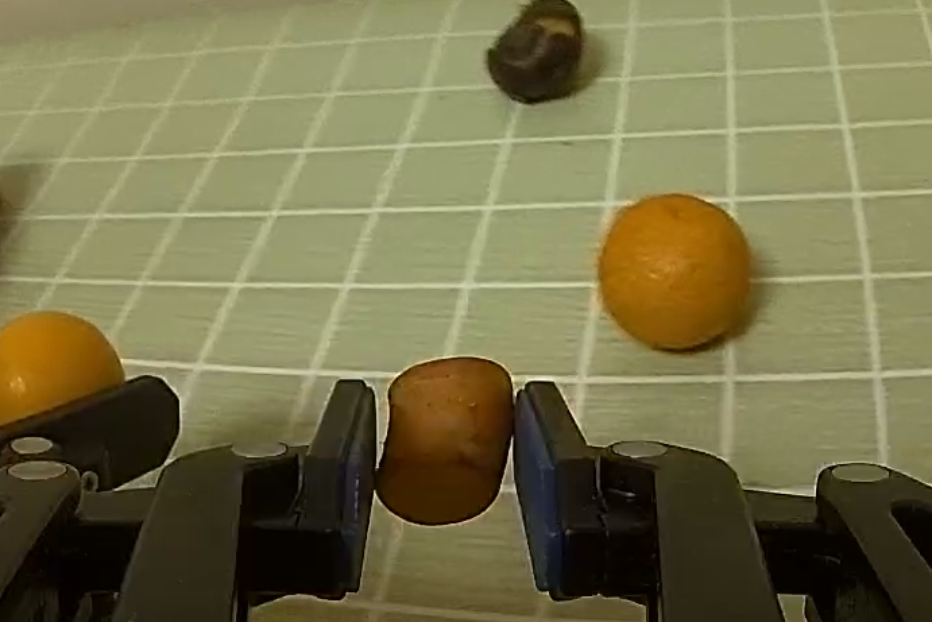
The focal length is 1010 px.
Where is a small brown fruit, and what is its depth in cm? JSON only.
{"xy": [443, 439], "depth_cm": 12.8}
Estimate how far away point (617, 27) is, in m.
0.386
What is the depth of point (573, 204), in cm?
31.3
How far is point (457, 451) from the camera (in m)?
0.127
